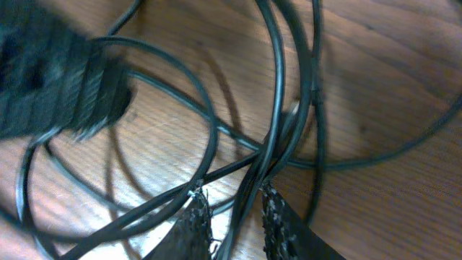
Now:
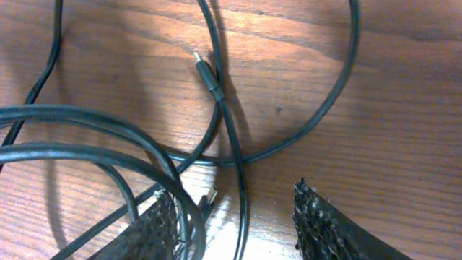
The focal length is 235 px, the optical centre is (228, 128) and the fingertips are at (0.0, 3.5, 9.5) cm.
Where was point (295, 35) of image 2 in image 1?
[400, 60]
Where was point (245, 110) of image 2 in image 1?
[330, 120]
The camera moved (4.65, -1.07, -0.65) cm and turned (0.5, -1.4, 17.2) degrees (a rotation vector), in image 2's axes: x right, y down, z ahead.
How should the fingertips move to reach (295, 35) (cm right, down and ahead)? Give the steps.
In image 1: (400, 60)
Lens distortion: small
With the camera's turn undone = (400, 60) rotated by (-0.5, 1.4, -17.2) degrees = (380, 12)
Parallax in x = 380 - 295 = 85 px
Pixels from centre = 380 - 228 = 152 px
Depth = (focal length · move right - pixels from centre · move ahead) / parallax = (235 · 4.65 - 152 · (-0.65)) / 85 = (1092.75 - (-98.8)) / 85 = 1191.55 / 85 = 14.0 cm
Right of the camera = (x - centre x) · depth / focal length = (295 - 228) · 14.0 / 235 = 4.0 cm
Down from the camera = (y - centre y) · depth / focal length = (35 - 128) · 14.0 / 235 = -5.5 cm
Offset = (right, down, depth) - fingertips = (4.0, -5.5, 14.0) - (0.0, 3.5, 9.5) = (4.0, -9.0, 4.5) cm
Would the fingertips close on that exact spot? no
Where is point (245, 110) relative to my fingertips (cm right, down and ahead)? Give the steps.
In image 1: (330, 120)
Lens distortion: small
With the camera's turn undone = (330, 120) rotated by (-0.5, 1.4, -17.2) degrees = (330, 91)
Parallax in x = 330 - 245 = 85 px
Pixels from centre = 330 - 228 = 102 px
Depth = (focal length · move right - pixels from centre · move ahead) / parallax = (235 · 4.65 - 102 · (-0.65)) / 85 = (1092.75 - (-66.3)) / 85 = 1159.05 / 85 = 13.6 cm
Right of the camera = (x - centre x) · depth / focal length = (245 - 228) · 13.6 / 235 = 1.0 cm
Down from the camera = (y - centre y) · depth / focal length = (110 - 128) · 13.6 / 235 = -1.0 cm
Offset = (right, down, depth) - fingertips = (1.0, -1.0, 13.6) - (0.0, 3.5, 9.5) = (1.0, -4.5, 4.1) cm
Would the fingertips close on that exact spot? no
